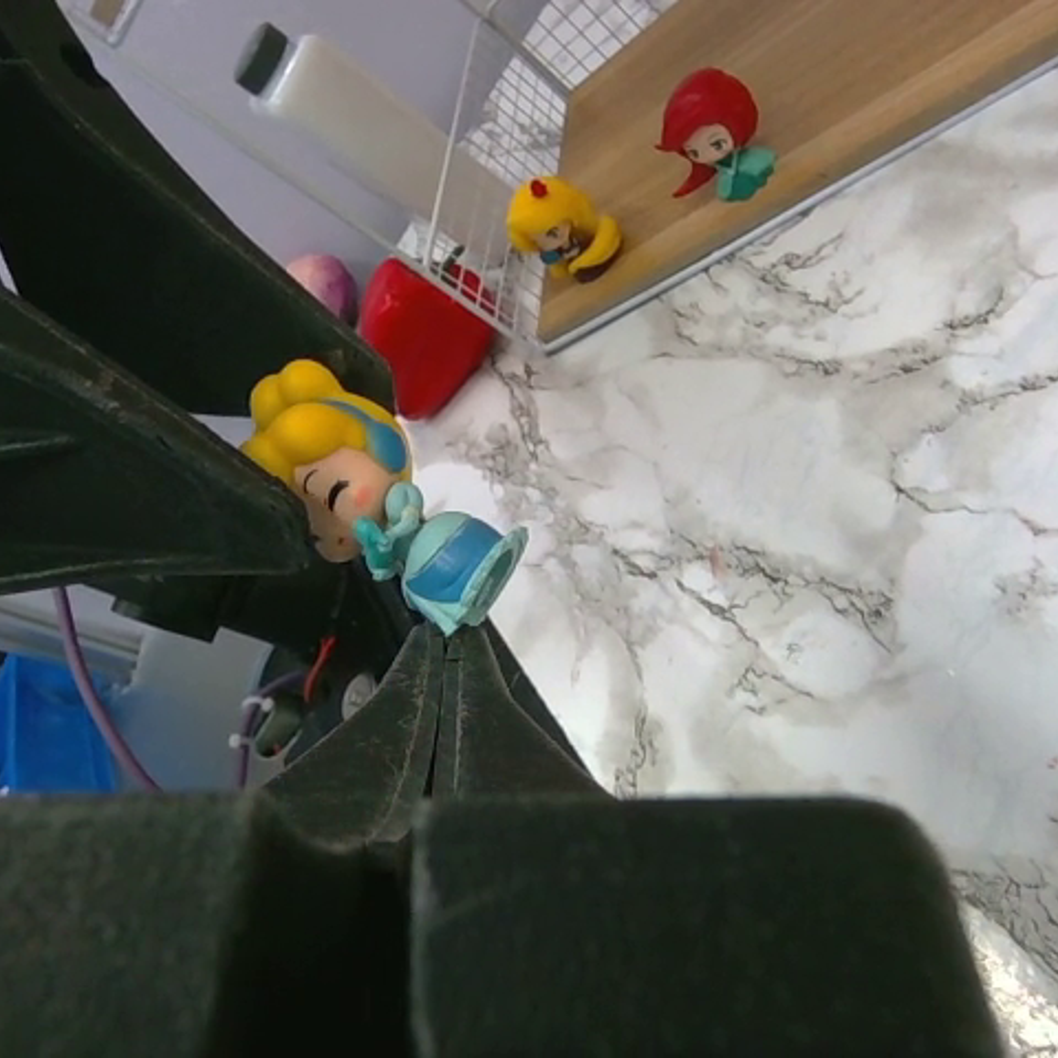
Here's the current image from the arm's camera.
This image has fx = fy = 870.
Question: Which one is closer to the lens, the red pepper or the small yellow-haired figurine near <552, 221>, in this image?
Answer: The small yellow-haired figurine is in front.

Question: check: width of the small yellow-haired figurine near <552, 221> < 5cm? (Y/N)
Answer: Y.

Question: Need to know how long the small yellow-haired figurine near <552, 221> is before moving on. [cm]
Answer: Looks like 5.6cm.

